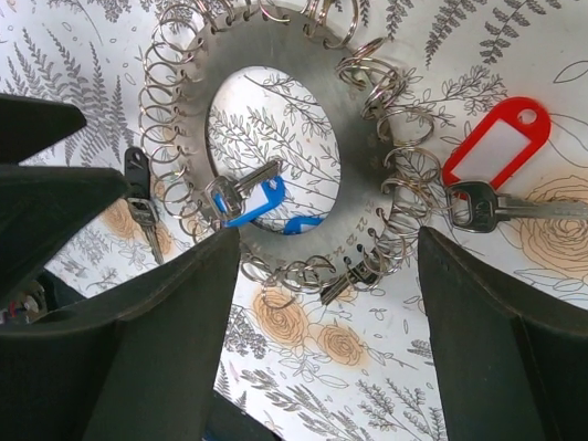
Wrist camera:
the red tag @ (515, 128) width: 21 mm
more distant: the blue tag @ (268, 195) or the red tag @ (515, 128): the blue tag
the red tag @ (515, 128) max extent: 40 mm
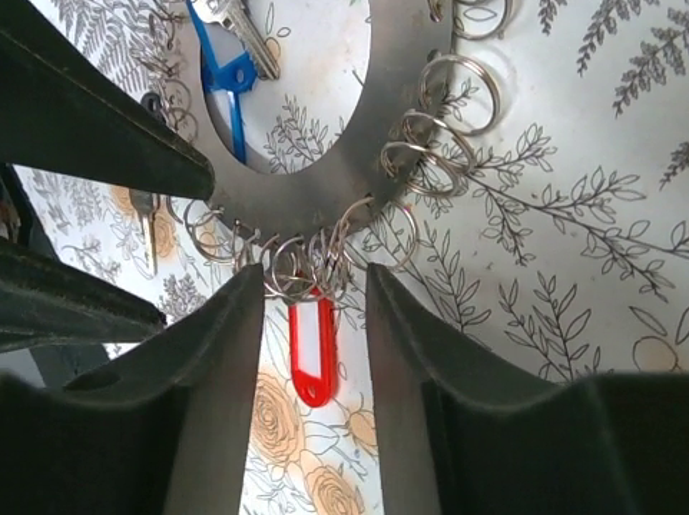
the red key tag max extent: 39 mm
